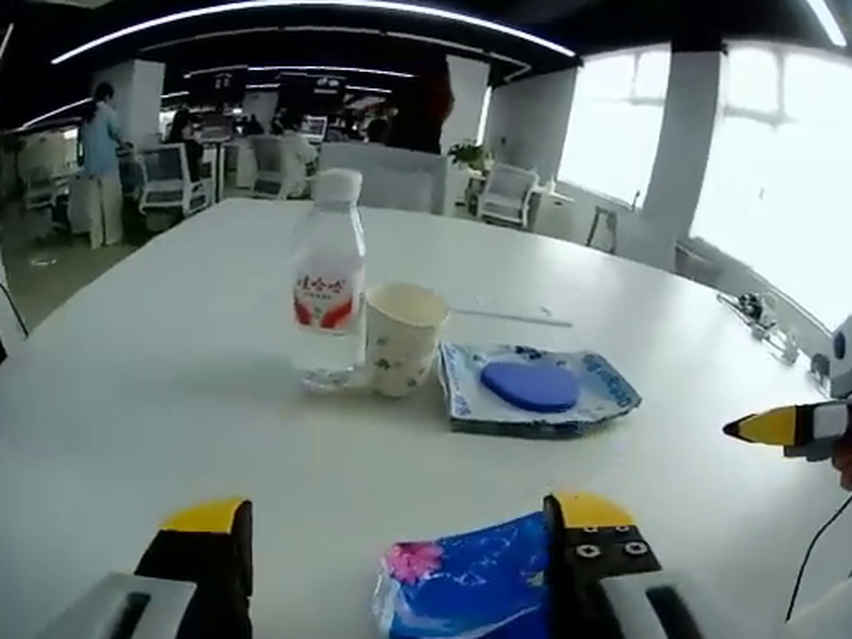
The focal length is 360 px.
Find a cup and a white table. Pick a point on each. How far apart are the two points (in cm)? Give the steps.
Cup: at (402, 338), depth ~ 26.7 cm
White table: at (97, 416), depth ~ 21.9 cm
Offset in the image plane ~ 26.3 cm
Depth offset = 26.7 - 21.9 = 4.8 cm
Straight-line distance = sqrt(offset in the image plane**2 + depth offset**2) = sqrt(26.3**2 + 4.8**2) = 26.7 cm
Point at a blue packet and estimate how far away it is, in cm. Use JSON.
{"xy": [469, 619], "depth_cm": 12.8}
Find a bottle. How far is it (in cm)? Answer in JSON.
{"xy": [329, 280], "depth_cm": 24.6}
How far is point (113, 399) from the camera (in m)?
0.239
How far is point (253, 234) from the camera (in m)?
0.641
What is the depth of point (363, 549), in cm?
18.7
